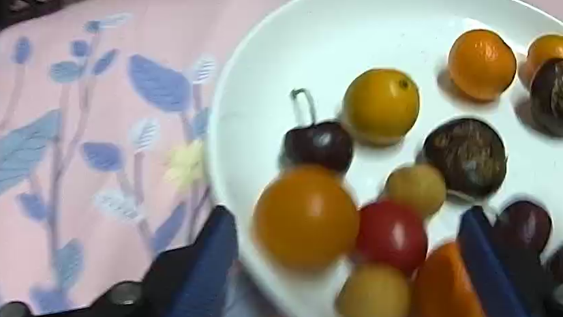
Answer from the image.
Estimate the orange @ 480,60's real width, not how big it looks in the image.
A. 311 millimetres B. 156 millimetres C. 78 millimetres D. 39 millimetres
D. 39 millimetres
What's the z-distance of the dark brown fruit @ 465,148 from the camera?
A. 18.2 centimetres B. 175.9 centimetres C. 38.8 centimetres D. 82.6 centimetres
A. 18.2 centimetres
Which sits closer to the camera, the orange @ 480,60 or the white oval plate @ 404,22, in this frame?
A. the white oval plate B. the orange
B. the orange
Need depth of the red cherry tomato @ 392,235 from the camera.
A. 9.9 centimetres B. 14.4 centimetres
B. 14.4 centimetres
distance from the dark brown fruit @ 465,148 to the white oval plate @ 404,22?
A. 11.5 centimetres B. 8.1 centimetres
A. 11.5 centimetres
